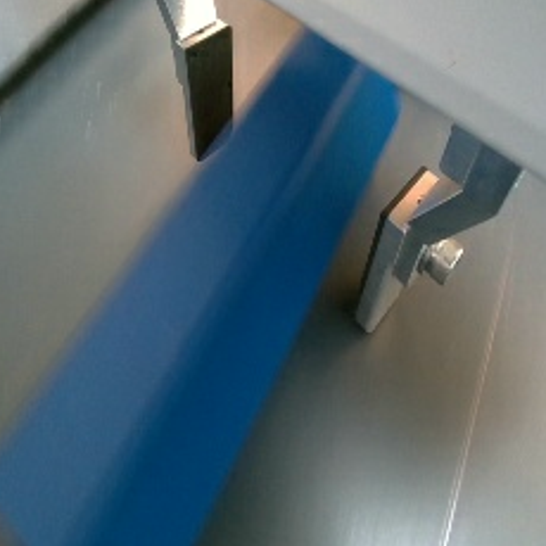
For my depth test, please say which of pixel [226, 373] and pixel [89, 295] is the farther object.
Pixel [89, 295]
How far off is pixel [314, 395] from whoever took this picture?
12.4 centimetres
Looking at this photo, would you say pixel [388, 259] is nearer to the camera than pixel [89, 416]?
No
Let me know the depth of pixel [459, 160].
9.2 centimetres
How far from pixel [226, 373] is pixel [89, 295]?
8.2 centimetres
